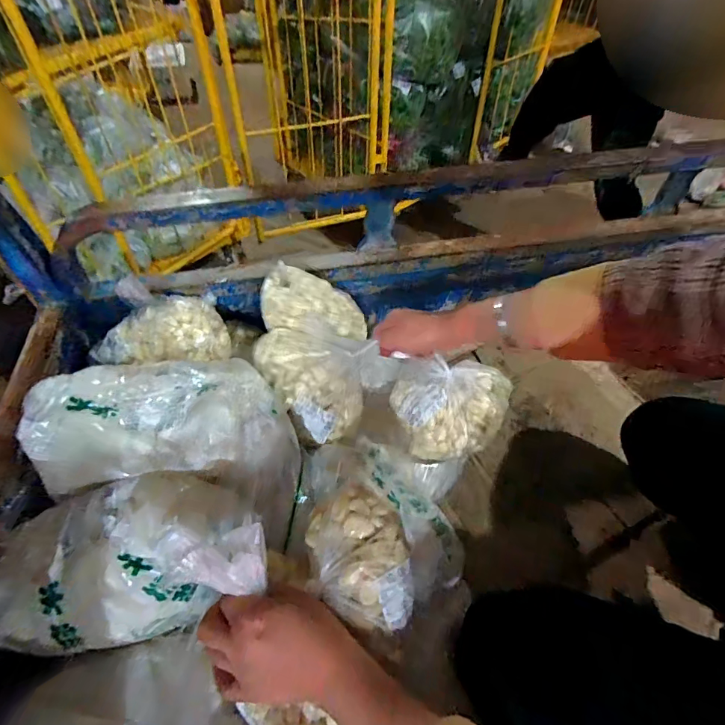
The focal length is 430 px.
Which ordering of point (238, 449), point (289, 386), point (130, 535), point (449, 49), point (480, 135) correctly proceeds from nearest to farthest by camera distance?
point (130, 535), point (238, 449), point (289, 386), point (449, 49), point (480, 135)

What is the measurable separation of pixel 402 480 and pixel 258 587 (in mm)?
270

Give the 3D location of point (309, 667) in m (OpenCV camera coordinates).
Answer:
(-0.042, 0.241, 0.340)

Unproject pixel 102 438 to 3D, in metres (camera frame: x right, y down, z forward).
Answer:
(-0.266, 0.078, 0.439)

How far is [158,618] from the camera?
1.317ft

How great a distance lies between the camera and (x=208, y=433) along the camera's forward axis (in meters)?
0.451

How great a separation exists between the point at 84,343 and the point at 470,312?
57.3cm

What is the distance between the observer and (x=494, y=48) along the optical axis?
161.9cm

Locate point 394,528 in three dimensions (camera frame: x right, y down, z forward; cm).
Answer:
(3.1, 16.1, 41.6)

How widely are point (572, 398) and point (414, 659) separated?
55.1 centimetres

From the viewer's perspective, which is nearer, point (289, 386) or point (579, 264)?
point (289, 386)

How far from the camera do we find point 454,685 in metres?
0.431

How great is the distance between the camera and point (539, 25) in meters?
1.675

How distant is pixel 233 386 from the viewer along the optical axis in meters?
0.508

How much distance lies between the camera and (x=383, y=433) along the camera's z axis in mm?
657

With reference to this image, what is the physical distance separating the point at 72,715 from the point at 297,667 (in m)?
0.208

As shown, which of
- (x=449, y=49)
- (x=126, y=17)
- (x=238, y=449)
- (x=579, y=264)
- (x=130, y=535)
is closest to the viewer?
(x=130, y=535)

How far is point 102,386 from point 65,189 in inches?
42.31

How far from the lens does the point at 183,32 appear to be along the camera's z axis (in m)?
1.245

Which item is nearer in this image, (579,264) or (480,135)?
(579,264)

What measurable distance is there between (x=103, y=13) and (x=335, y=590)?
57.62 inches

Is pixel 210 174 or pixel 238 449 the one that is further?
pixel 210 174

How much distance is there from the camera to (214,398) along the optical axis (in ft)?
1.576
